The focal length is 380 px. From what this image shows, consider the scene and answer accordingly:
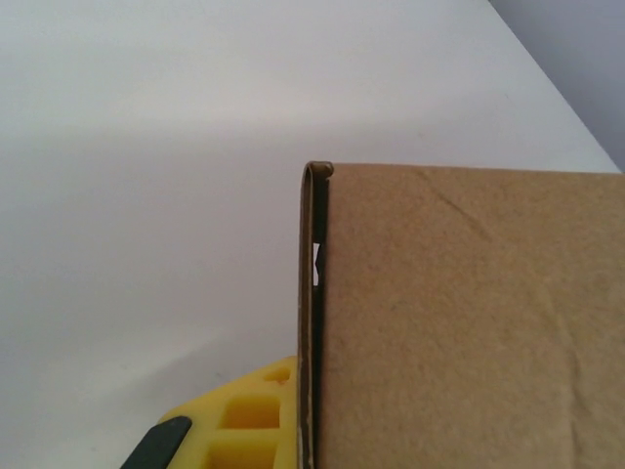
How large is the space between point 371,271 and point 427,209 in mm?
16

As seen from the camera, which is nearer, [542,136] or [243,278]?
[243,278]

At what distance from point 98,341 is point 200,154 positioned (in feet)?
0.388

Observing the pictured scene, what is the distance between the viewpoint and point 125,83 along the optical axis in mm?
230

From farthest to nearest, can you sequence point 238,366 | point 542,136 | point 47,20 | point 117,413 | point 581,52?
point 581,52, point 542,136, point 47,20, point 238,366, point 117,413

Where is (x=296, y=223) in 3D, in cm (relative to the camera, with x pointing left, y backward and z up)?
(0.8, -24.0, 0.7)

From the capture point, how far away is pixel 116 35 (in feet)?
0.799

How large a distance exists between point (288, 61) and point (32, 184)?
20.6 cm

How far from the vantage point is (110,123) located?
214 mm

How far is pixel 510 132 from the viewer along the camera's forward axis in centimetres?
42.1

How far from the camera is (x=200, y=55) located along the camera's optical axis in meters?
0.268

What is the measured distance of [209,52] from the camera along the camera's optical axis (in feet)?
0.894

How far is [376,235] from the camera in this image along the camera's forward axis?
0.068 meters

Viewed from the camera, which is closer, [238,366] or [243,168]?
[238,366]

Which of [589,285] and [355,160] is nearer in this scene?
[589,285]

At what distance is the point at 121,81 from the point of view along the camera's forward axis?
0.753 ft

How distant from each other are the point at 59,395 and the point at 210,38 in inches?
9.68

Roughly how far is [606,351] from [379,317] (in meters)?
0.036

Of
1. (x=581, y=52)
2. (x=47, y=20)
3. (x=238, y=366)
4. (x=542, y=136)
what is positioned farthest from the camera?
(x=581, y=52)

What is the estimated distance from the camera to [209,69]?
0.265m

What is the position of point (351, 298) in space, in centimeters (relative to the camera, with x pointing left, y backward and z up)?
(-0.7, -6.4, -1.1)

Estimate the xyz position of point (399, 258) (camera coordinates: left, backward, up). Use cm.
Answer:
(-1.6, -6.6, -0.4)

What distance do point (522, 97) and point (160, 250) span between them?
48.4 cm
